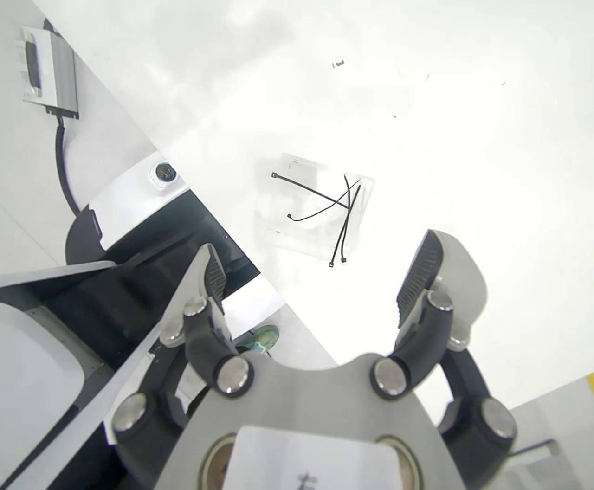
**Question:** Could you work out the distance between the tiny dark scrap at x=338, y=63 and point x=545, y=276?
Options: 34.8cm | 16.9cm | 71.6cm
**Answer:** 34.8cm

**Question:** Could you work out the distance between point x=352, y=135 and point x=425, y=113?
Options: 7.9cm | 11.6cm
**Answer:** 7.9cm

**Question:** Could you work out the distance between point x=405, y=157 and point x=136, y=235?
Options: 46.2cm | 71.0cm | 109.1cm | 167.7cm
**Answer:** 71.0cm

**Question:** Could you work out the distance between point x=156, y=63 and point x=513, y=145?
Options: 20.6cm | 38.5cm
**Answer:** 38.5cm

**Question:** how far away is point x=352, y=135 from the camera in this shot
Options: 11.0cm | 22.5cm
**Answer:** 22.5cm

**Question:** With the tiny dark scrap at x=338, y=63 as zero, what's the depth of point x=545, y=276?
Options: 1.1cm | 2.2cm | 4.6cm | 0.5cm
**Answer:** 4.6cm

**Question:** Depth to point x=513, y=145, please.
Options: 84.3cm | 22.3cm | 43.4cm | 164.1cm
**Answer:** 22.3cm

